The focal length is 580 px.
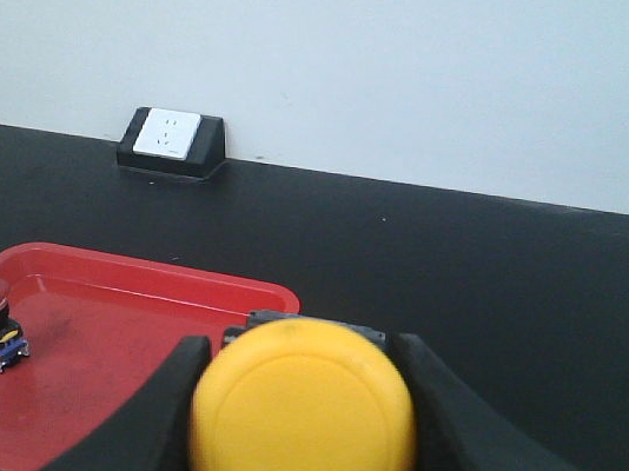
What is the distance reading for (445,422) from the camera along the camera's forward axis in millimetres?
86

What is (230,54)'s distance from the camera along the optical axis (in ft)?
2.884

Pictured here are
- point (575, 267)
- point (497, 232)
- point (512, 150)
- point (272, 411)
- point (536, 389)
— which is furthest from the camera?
point (512, 150)

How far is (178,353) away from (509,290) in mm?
620

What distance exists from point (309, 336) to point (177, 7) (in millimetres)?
864

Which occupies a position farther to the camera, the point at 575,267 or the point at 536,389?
the point at 575,267

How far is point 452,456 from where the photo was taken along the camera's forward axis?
0.081 m

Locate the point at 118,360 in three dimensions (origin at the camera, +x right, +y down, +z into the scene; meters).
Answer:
(-0.180, 0.115, 0.532)

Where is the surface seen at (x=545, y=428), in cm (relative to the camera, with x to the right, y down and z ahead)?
(19.3, 16.1, 49.9)

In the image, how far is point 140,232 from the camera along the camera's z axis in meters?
0.740

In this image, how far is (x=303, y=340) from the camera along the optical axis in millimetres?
101

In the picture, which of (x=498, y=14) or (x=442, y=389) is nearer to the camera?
(x=442, y=389)

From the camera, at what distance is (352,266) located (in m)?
0.695

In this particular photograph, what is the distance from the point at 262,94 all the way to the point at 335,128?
0.409 feet

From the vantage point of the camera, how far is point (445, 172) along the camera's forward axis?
0.889 m

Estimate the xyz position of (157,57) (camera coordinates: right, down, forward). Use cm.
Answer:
(-24.6, -27.9, 91.0)

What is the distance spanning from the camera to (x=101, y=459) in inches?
2.90

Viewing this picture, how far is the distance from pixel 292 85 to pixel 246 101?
8.1 centimetres

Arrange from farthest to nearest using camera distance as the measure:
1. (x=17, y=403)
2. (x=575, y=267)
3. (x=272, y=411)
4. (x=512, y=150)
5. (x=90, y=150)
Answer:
(x=90, y=150) > (x=512, y=150) > (x=575, y=267) > (x=17, y=403) > (x=272, y=411)

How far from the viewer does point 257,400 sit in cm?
9.6

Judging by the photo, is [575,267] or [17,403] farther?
[575,267]

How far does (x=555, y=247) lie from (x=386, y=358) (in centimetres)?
71.0

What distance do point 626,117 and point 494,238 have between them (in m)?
0.243
